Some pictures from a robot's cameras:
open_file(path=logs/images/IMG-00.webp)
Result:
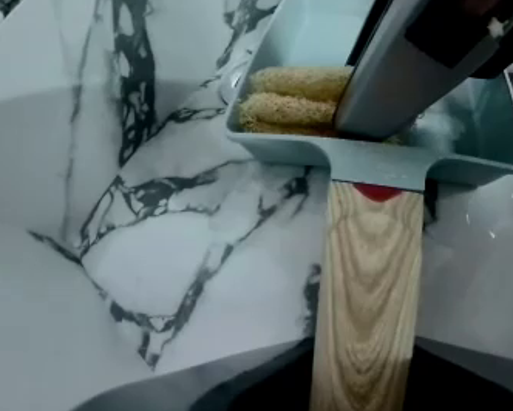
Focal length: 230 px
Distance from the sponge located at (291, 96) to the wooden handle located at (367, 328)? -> around 11.0 cm
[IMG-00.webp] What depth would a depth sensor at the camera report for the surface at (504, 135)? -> around 8.0 cm
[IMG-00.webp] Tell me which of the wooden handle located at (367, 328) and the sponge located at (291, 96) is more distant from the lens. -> the sponge
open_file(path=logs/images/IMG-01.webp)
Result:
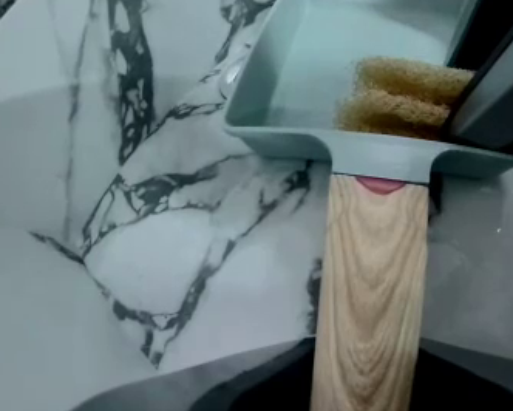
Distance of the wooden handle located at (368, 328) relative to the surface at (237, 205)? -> around 10.2 cm
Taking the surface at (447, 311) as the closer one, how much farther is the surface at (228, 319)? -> around 4.3 cm
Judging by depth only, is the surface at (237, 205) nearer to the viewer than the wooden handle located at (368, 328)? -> no
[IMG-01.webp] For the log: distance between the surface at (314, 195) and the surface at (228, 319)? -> around 8.4 cm
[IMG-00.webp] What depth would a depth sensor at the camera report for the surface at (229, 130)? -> around 12.2 cm
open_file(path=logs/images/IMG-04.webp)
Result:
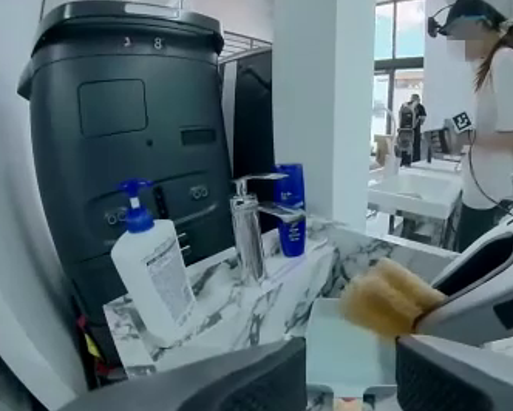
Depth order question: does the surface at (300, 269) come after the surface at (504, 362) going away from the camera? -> yes
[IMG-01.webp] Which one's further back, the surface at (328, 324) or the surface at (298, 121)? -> the surface at (298, 121)
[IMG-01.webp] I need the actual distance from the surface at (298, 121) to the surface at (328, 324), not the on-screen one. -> around 12.1 cm
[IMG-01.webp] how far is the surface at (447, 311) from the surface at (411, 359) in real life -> around 5.3 cm
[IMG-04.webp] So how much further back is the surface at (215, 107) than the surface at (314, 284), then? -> around 28.6 cm
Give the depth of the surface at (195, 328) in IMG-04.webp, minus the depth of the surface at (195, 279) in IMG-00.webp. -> 16.9 cm
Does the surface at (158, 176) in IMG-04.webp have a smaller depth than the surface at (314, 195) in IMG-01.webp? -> no
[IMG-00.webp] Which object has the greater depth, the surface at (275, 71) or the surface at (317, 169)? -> the surface at (317, 169)
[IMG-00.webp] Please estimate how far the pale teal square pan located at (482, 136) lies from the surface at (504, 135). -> around 2.3 cm
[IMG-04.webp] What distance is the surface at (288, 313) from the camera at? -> around 40.8 cm
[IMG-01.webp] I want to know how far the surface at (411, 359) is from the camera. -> around 5.4 cm
